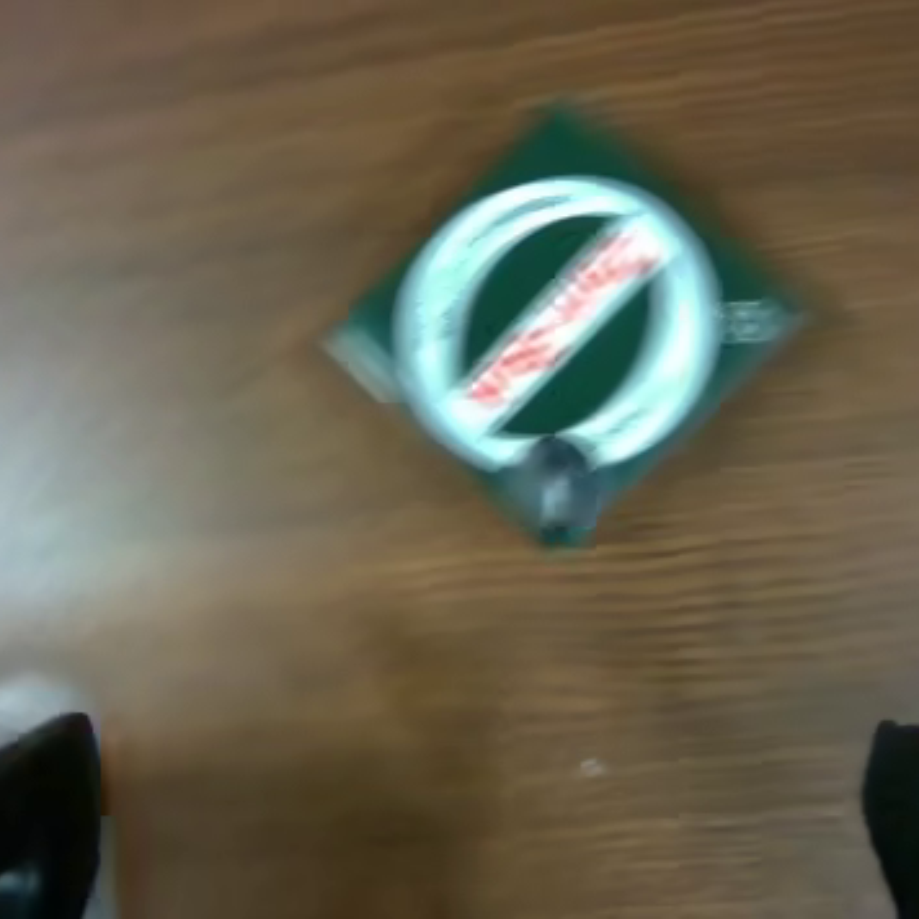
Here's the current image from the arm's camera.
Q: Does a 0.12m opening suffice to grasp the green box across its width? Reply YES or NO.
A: YES.
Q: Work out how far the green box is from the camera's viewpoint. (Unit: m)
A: 0.157m.
